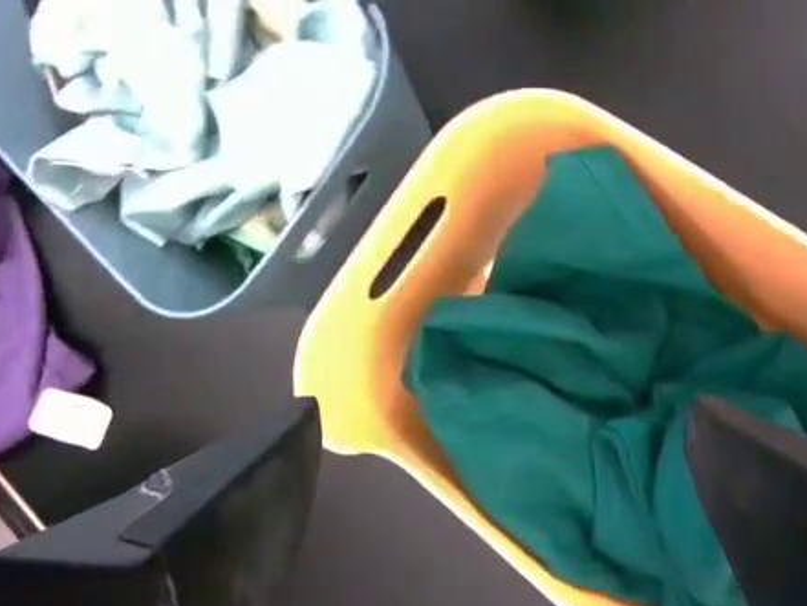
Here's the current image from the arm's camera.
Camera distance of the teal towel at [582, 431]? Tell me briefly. Maybe 11.6 inches.
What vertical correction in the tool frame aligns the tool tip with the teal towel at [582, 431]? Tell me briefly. 3.7 inches down in the wrist view.
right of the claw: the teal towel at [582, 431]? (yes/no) Yes
